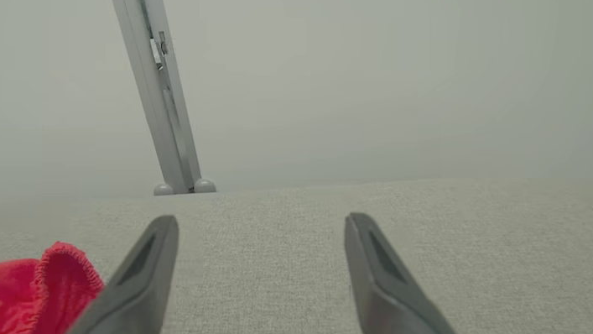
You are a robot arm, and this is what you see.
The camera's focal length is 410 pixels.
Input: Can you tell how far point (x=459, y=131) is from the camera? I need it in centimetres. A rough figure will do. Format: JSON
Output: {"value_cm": 68}
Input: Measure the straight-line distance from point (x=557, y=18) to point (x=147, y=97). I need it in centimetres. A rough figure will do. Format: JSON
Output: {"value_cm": 61}
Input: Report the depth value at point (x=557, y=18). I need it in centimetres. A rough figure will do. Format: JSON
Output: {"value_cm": 60}
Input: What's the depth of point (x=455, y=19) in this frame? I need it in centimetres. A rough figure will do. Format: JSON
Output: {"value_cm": 61}
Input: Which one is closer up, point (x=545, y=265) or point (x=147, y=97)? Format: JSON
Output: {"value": "point (x=545, y=265)"}
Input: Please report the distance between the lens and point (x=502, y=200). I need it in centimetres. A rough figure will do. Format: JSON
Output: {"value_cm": 39}
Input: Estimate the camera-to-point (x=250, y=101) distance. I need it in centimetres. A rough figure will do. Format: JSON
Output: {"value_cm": 67}
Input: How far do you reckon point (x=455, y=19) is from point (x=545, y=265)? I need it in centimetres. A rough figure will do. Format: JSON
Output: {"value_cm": 42}
